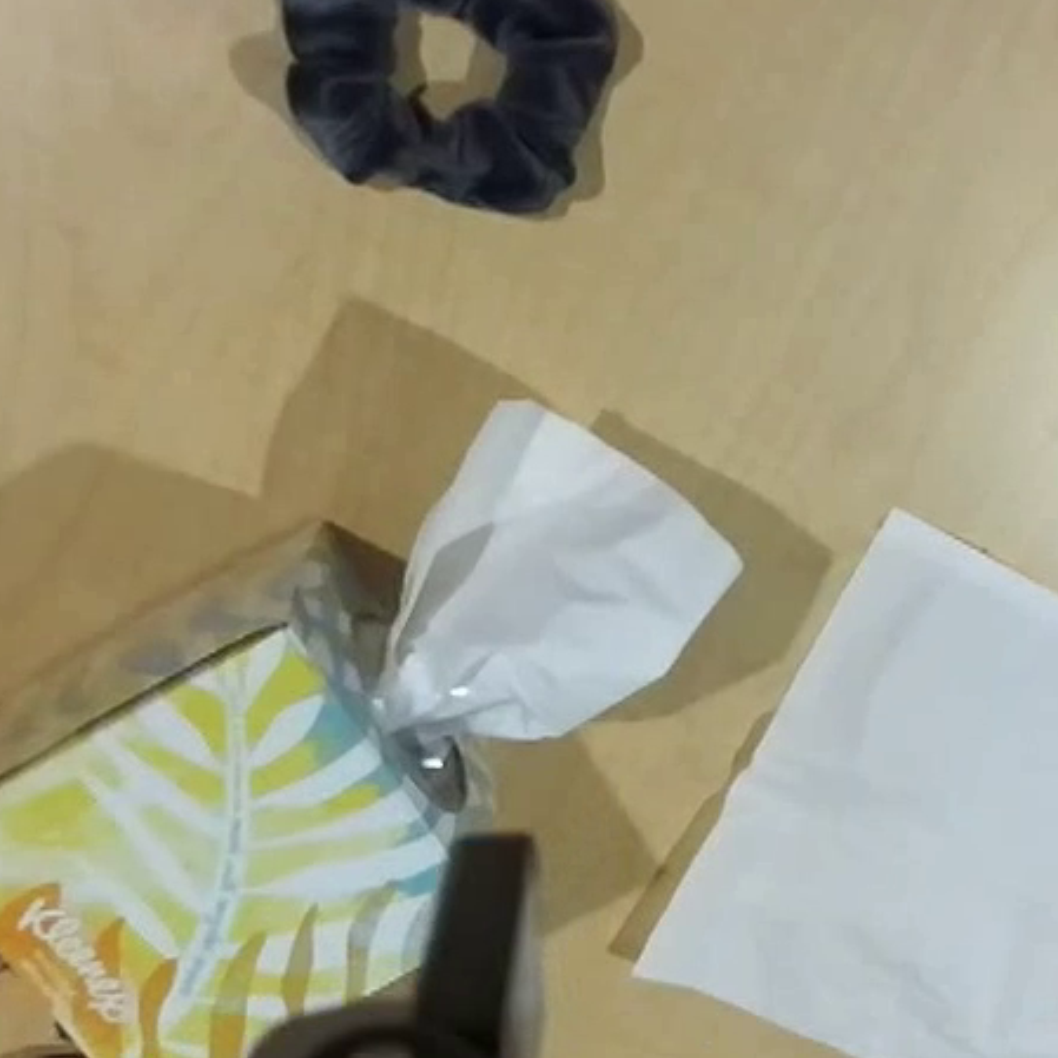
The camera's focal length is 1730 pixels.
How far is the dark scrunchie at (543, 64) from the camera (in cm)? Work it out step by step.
Real size: about 10.4 cm
Edge pixels: (277, 5), (621, 75)
Apparent size = sqrt((621 - 277)^2 + (75 - 5)^2) = 351 px
Depth = focal length * real size / apparent size = 1730 * 10.4 / 351 = 51.3 cm
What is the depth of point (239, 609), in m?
0.517
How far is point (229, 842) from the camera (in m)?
0.505
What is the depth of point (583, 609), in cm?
51.9
